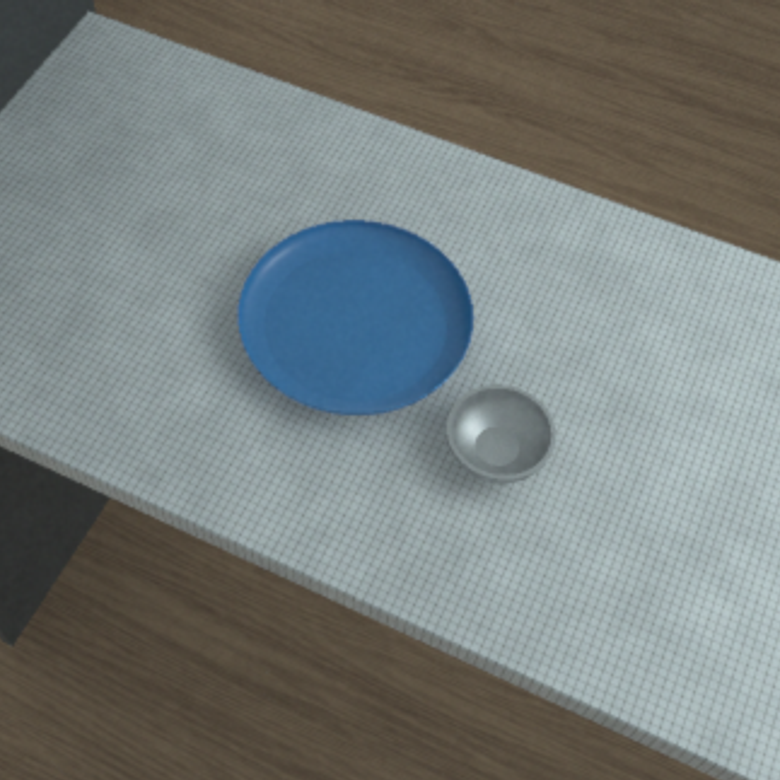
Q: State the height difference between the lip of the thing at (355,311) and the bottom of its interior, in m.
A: roughly 0.019 metres
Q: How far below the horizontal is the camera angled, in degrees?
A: roughly 58 degrees
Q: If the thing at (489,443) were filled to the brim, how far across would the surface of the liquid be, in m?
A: roughly 0.091 metres
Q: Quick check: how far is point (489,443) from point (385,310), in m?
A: roughly 0.177 metres
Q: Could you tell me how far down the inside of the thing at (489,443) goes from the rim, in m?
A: roughly 0.029 metres
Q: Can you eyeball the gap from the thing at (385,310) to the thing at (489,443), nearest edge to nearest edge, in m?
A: roughly 0.025 metres
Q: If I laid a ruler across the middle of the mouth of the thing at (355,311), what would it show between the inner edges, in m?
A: roughly 0.228 metres
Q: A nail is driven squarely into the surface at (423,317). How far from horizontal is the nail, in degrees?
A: roughly 90 degrees
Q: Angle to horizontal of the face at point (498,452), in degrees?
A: roughly 2 degrees
